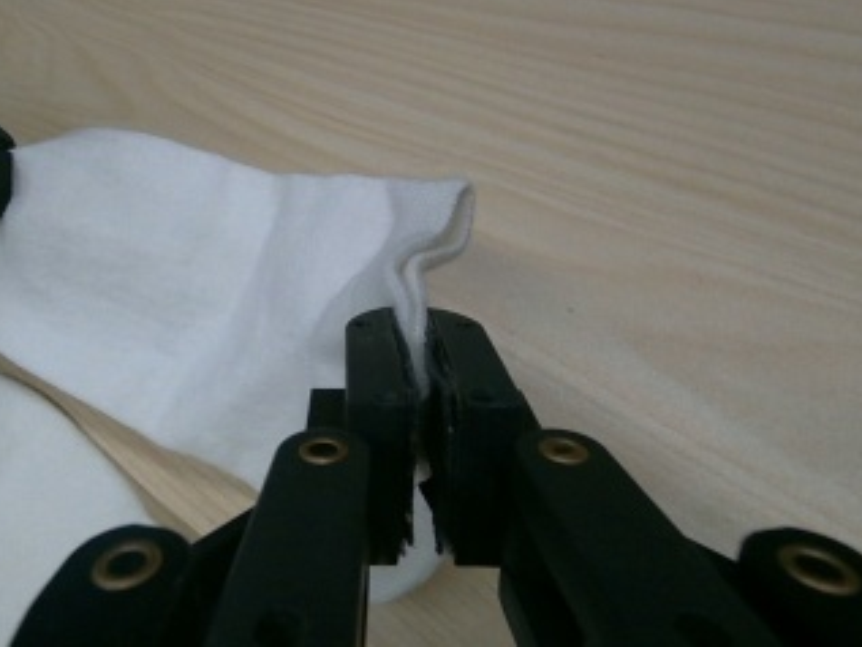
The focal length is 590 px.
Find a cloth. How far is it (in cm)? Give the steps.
Position in the image: (169, 278)
Edge pixels: (162, 444), (204, 153)
Size in the image = √((204 − 162)² + (444 − 153)²) = 294 px
True size ≈ 8.5 cm
Depth = focal length × true size ÷ size in the image = 590 × 8.5 ÷ 294 = 17.1 cm
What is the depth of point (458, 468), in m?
0.077
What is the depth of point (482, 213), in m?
0.175
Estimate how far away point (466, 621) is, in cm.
12.5
